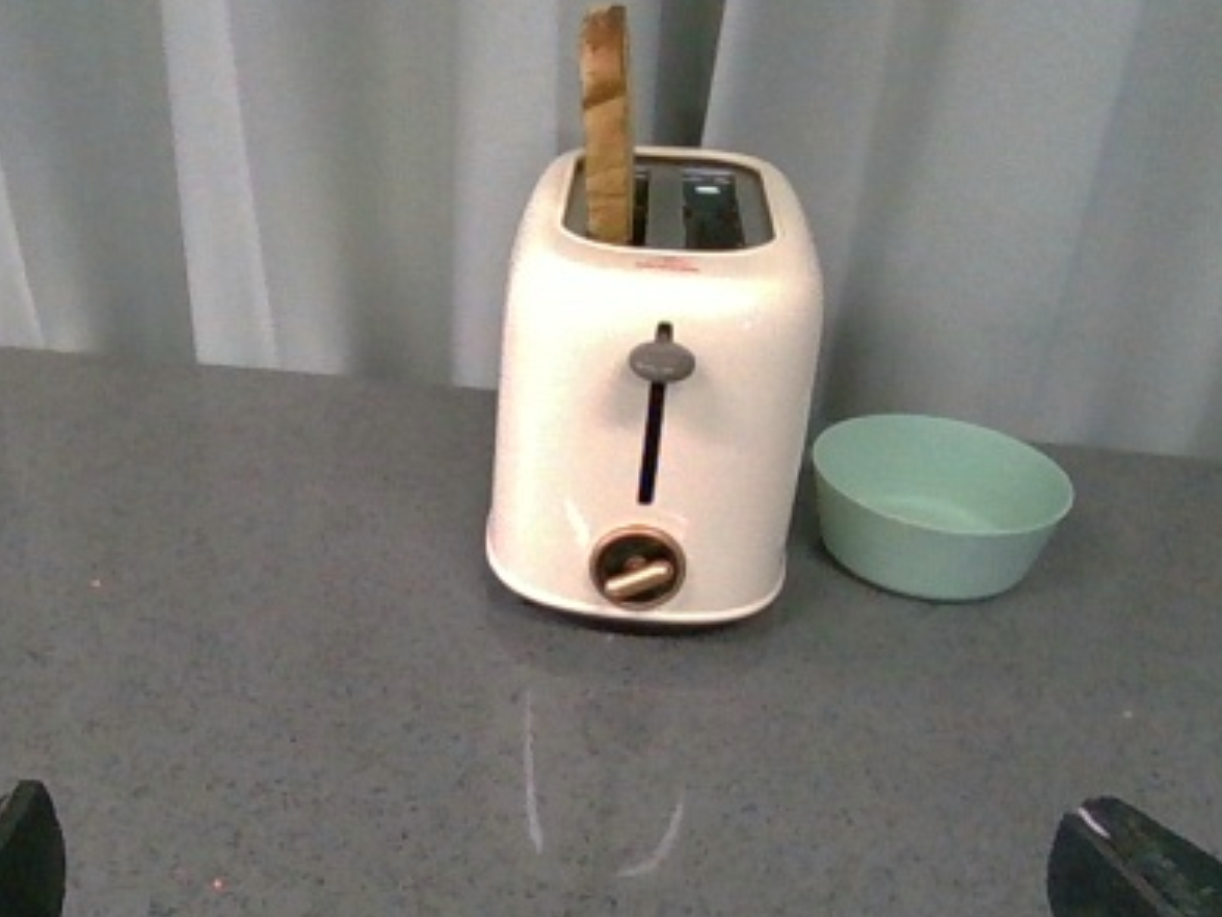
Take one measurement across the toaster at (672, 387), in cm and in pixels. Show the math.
True span: about 12.2 cm
Opposite edges: (500, 372), (807, 400)
Span in the image = sqrt((807 - 500)^2 + (400 - 372)^2) = 308 px
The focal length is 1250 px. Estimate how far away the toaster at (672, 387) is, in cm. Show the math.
Distance = focal length * true span / span in the image = 1250 * 12.2 / 308 = 49.5 cm
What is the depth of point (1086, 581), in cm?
59.7
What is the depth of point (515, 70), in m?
0.651
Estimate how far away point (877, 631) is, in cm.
55.7
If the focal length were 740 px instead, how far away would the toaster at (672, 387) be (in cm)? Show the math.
Distance = focal length * true span / span in the image = 740 * 12.2 / 308 = 29.3 cm
